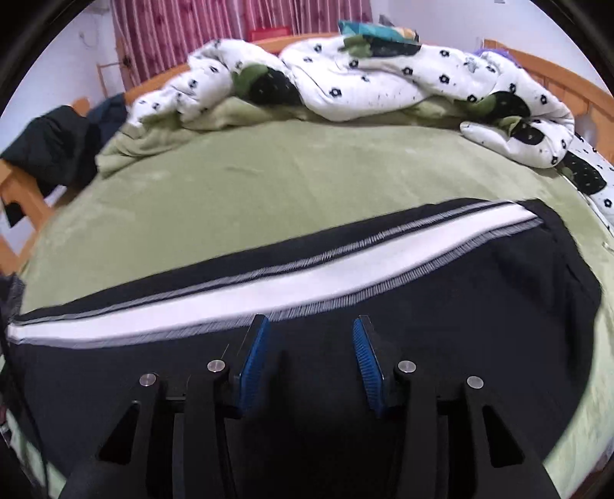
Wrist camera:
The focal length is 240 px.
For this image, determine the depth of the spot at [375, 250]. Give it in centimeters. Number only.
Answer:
19
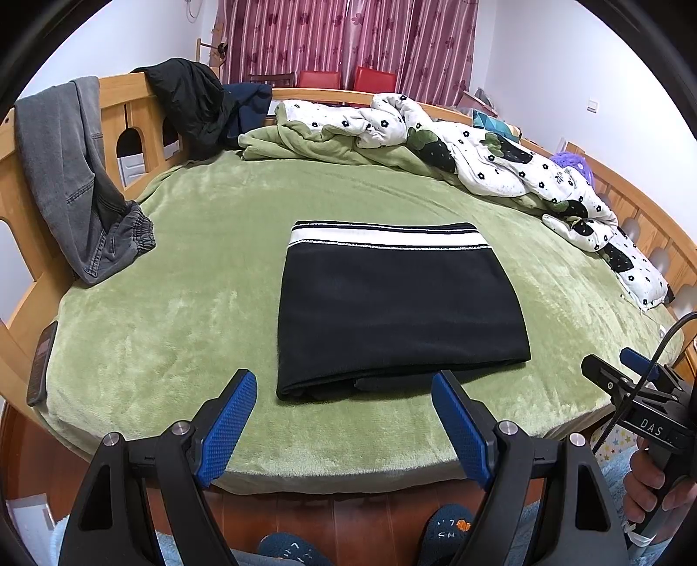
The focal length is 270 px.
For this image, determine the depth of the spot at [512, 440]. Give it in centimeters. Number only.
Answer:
7
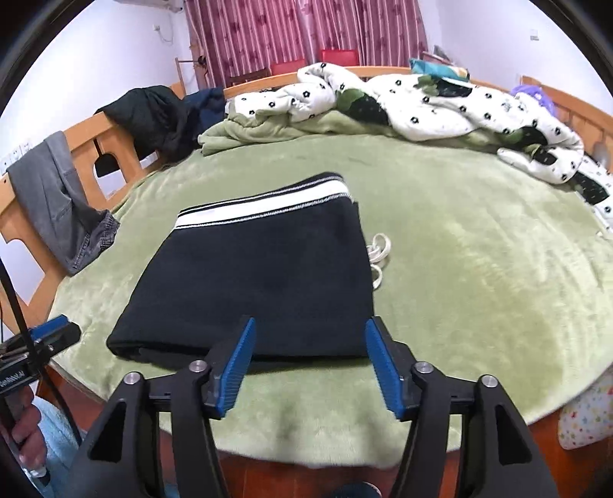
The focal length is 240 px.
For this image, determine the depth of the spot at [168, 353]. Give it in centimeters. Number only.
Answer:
21
